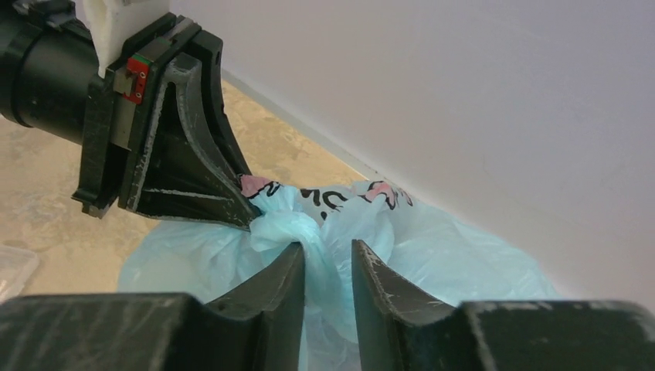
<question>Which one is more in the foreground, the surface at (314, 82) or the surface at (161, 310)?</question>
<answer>the surface at (161, 310)</answer>
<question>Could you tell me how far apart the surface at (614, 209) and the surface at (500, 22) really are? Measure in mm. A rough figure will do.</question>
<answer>about 194 mm</answer>
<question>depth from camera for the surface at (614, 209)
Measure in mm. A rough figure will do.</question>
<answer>about 295 mm</answer>
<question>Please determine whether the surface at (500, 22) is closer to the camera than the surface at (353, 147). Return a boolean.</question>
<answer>true</answer>
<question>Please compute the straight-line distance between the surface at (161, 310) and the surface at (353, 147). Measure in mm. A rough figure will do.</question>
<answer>about 485 mm</answer>
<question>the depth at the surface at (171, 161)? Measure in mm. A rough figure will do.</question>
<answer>about 181 mm</answer>
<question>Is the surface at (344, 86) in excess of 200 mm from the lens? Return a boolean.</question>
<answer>true</answer>
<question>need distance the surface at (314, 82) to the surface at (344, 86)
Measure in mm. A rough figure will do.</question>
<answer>about 63 mm</answer>
